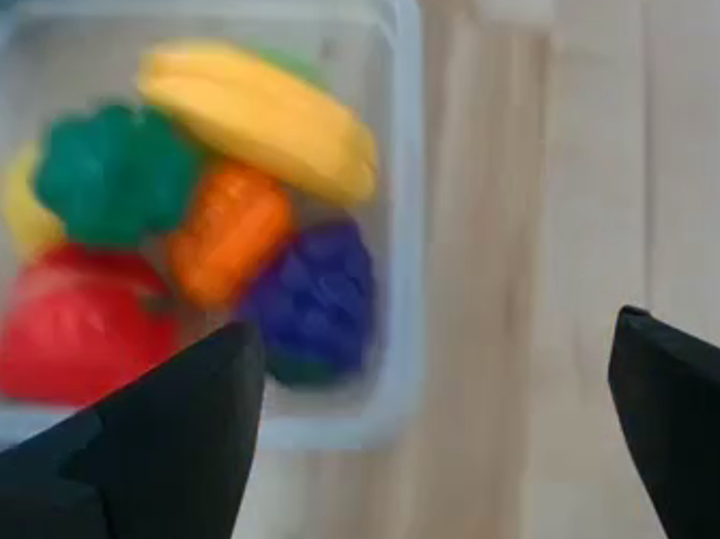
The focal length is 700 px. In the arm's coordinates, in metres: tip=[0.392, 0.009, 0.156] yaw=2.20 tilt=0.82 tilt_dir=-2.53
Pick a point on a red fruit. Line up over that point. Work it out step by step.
Red fruit: pixel (87, 327)
Where the gripper would land: (390, 476)
Offset right in the image ≈ -0.096 m
Offset up in the image ≈ 0.038 m
Image right, in the arm's axes = (cos(yaw), sin(yaw)) = (cos(2.20), sin(2.20)) = (-0.589, 0.808)
Image up, in the arm's axes = (-sin(yaw), cos(yaw)) = (-0.808, -0.589)
Move = offset right × image right + offset up × image up = -0.096 × (-0.589, 0.808) + 0.038 × (-0.808, -0.589) = (0.026, -0.100) m
New position = tip + move = (0.392, 0.009) + (0.026, -0.100) = (0.418, -0.091) m
Length of the move = √(0.026² + (-0.100)²) = 0.103 m
Lined up already (within 0.02 m)? 0.103 ≥ 0.02, so no
